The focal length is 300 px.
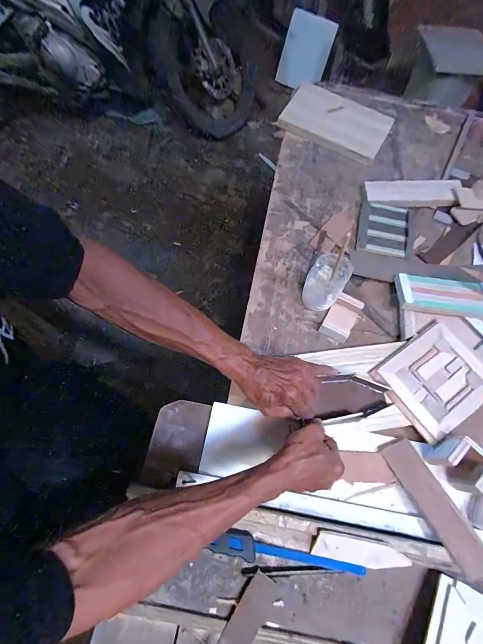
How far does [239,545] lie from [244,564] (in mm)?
29

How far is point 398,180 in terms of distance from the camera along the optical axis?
0.682 meters

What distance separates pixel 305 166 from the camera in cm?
71.1

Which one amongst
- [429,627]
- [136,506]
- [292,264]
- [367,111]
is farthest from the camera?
[367,111]

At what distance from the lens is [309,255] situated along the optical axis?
0.617 m

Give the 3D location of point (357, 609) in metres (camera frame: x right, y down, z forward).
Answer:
(0.159, 0.395, 0.345)

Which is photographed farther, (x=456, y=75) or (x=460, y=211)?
(x=456, y=75)

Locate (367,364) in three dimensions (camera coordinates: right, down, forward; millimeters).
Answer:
(216, 78, 498)

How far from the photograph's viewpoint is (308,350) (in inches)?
20.79

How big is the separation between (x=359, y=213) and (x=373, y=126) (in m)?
0.221

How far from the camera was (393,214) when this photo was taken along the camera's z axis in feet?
2.120

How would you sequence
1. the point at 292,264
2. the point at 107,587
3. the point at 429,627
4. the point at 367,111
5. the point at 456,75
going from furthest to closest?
the point at 456,75
the point at 367,111
the point at 292,264
the point at 429,627
the point at 107,587

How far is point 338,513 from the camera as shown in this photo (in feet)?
1.316

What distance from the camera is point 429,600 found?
33.8 centimetres

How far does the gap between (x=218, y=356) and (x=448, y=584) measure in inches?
17.10

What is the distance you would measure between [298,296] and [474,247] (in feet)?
1.224

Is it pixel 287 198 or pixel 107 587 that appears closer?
pixel 107 587

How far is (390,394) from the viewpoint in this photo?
0.473 metres

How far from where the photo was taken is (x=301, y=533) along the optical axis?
0.385 m

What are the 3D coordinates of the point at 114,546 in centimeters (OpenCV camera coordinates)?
(-10.4, 18.6, 22.3)

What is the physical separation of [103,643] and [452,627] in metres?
0.458

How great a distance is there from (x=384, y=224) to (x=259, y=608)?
695 mm

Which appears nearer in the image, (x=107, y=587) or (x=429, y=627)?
(x=107, y=587)
